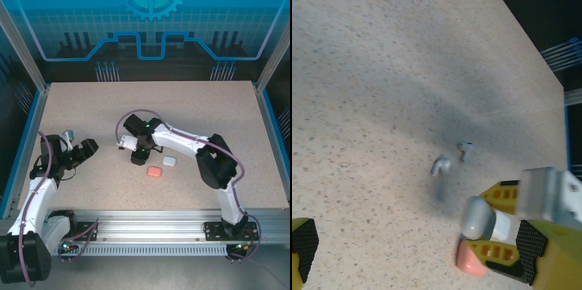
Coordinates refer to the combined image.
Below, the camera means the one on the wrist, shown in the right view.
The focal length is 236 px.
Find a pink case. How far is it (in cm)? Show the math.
Position in the image: (469, 260)
Endpoints: (458, 248), (478, 276)
Size in pixels = sqrt((478 - 458)**2 + (276 - 248)**2) = 34 px
Real size ~ 4.8 cm
Distance from the camera = focal length * real size / size in pixels = 236 * 4.8 / 34 = 33.3 cm
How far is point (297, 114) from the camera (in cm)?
19.8
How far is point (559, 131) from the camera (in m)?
0.735
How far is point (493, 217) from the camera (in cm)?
25.7
